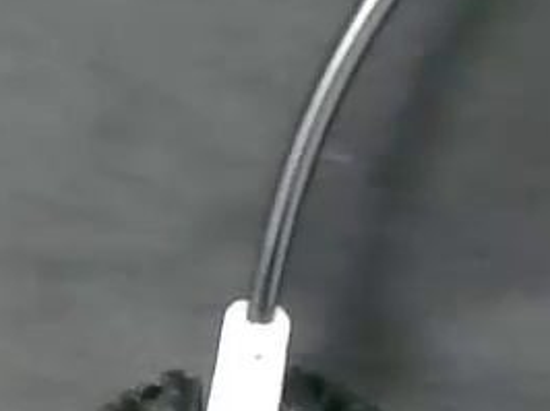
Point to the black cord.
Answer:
(346,54)

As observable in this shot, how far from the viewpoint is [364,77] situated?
0.12 metres

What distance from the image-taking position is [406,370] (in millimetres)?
140

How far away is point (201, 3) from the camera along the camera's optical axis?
4.57 inches

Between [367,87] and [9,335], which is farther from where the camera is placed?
[9,335]

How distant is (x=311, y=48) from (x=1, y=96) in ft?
0.13

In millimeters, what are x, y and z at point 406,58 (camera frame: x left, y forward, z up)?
(-16, 118, 18)

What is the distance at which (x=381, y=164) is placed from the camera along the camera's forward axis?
0.410 feet

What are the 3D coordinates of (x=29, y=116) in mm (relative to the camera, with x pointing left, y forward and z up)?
(32, 124, 12)

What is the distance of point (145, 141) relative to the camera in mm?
125

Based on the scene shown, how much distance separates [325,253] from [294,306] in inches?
0.40

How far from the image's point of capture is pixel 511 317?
0.14 meters

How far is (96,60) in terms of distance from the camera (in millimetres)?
120

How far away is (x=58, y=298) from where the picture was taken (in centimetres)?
13.7
